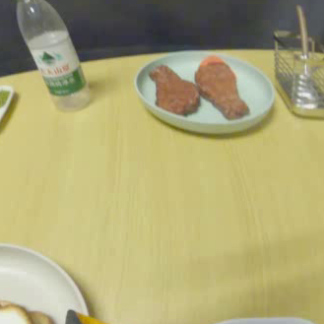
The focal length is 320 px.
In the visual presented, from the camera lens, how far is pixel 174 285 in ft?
0.891

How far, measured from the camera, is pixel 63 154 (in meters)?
0.407

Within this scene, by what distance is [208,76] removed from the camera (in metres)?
0.488

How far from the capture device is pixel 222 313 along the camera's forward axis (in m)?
0.255

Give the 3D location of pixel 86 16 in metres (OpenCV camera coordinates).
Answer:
(-0.115, -0.344, 0.603)

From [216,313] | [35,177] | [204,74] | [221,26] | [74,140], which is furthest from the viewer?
[221,26]

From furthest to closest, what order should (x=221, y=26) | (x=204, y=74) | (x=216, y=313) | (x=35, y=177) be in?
(x=221, y=26) → (x=204, y=74) → (x=35, y=177) → (x=216, y=313)

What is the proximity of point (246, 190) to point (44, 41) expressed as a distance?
0.328 m

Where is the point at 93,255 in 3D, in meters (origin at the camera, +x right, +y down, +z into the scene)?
(-0.062, 0.102, 0.294)

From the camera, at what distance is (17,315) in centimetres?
20.6

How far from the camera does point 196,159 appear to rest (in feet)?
1.286

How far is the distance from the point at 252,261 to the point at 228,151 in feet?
0.520

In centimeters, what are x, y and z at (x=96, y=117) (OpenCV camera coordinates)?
(-9.2, -7.3, 46.4)

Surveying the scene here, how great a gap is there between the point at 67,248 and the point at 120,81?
35.4 cm

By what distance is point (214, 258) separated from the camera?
0.293 meters

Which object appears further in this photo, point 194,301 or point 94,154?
point 94,154

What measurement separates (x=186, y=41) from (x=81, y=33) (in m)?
0.227

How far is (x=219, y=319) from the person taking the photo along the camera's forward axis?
25.1 cm

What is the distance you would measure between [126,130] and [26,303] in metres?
0.283

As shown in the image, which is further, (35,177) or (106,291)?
(35,177)

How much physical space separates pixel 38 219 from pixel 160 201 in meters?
0.134

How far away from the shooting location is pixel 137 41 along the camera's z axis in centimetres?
66.0

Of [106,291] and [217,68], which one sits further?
[217,68]
